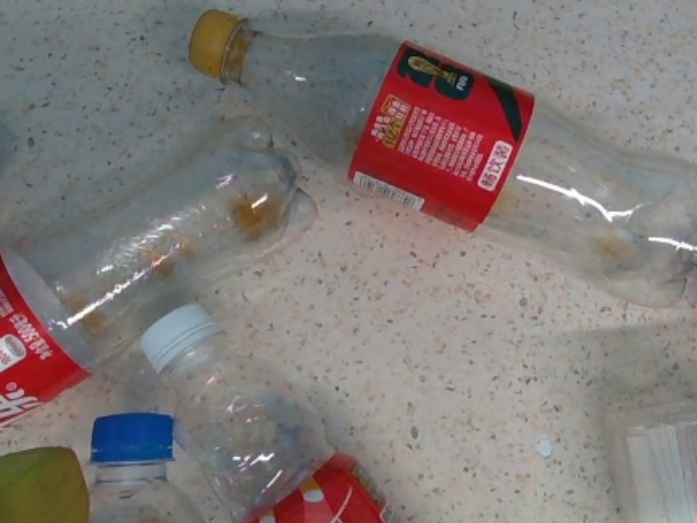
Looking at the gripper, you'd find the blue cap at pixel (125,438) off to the left in this shot.
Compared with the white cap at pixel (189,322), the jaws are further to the right in the image.
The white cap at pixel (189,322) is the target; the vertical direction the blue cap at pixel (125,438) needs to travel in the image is up.
